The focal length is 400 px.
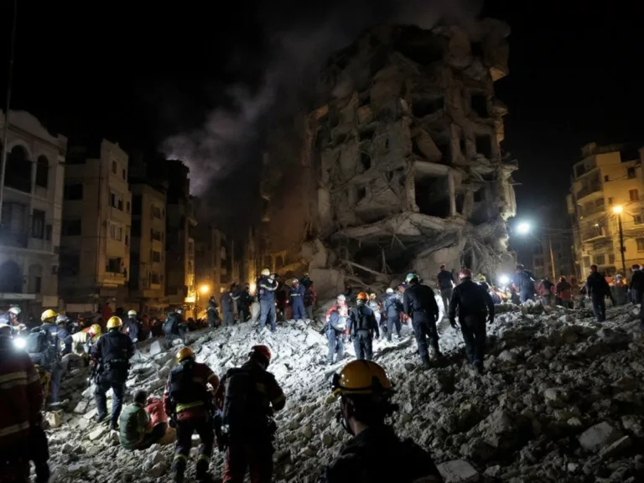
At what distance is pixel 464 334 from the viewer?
7.98 m

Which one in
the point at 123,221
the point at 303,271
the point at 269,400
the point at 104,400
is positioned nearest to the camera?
the point at 269,400

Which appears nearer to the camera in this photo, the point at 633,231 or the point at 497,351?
the point at 497,351

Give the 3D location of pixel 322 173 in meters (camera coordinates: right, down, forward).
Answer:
(0.03, -5.49, 32.47)

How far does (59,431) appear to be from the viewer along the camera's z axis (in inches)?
393

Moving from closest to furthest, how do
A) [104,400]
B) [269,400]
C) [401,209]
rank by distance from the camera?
[269,400]
[104,400]
[401,209]

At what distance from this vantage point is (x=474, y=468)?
4.88m

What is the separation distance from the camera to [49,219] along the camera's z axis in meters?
30.9

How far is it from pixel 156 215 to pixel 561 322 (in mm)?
46539

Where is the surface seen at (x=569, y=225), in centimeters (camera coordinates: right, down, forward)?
(3710, -245, 5975)

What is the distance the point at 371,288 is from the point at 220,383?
870 inches

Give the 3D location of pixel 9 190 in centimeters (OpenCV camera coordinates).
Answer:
(-2182, -354, 2788)

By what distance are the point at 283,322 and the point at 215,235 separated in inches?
2036

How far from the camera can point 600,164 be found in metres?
47.6

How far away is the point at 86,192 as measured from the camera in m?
37.4

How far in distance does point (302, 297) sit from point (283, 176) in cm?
2383

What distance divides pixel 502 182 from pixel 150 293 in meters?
38.2

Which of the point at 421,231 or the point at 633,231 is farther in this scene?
the point at 633,231

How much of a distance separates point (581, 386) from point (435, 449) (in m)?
2.67

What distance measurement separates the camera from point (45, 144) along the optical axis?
30.9 m

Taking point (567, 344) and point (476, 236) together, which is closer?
point (567, 344)

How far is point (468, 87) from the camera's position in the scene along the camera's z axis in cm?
3172

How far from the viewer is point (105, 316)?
19.1 meters
